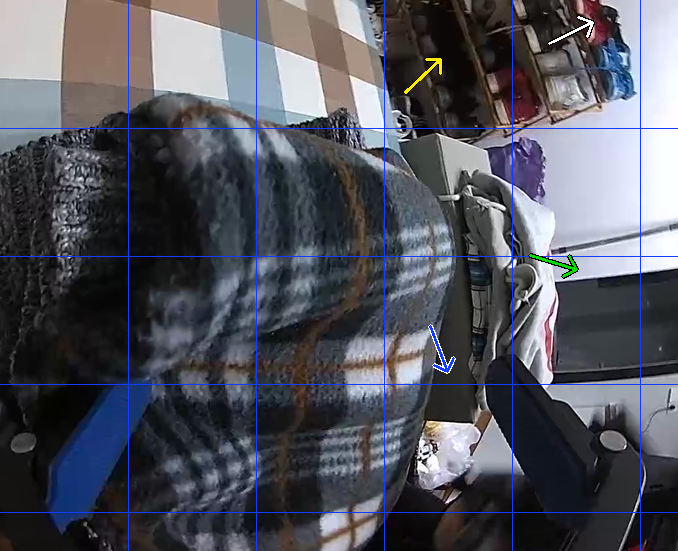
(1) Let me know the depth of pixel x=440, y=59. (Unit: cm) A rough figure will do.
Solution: 139
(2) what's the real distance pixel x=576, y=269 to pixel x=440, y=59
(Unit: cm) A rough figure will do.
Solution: 107
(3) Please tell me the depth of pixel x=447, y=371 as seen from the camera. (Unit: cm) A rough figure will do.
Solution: 60
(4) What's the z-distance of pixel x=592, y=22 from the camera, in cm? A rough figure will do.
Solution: 98
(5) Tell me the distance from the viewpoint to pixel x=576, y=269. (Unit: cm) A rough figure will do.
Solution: 148
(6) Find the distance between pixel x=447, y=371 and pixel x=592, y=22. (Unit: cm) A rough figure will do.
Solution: 135
